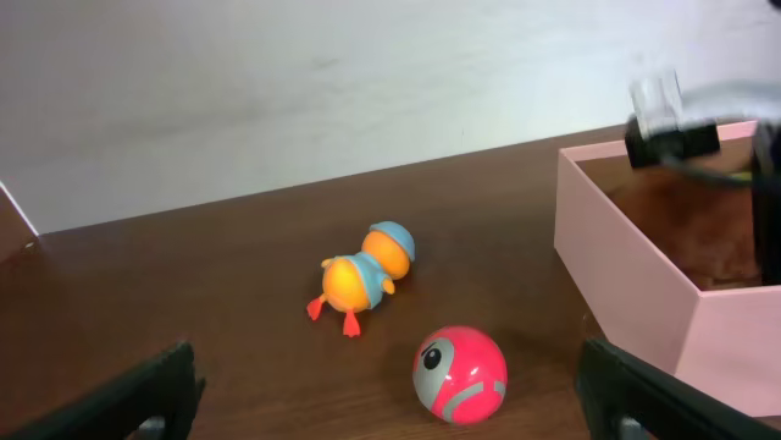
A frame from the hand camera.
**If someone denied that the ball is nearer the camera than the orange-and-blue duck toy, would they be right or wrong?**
Wrong.

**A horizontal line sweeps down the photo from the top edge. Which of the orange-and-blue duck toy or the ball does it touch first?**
The orange-and-blue duck toy.

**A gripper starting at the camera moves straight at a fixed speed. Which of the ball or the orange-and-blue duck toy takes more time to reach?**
The orange-and-blue duck toy.

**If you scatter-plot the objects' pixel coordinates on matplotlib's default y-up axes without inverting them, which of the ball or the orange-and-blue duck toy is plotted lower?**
The orange-and-blue duck toy.

